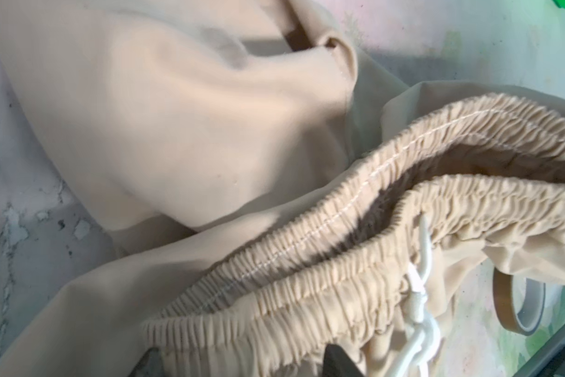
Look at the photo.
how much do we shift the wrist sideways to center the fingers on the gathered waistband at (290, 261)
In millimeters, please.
The arm's lateral step to align the jaws with the gathered waistband at (290, 261) is 18 millimeters to the right.

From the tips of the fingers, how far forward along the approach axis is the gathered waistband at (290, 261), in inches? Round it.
Along where the gripper points, the separation between its tips and the gathered waistband at (290, 261) is 1 inch.

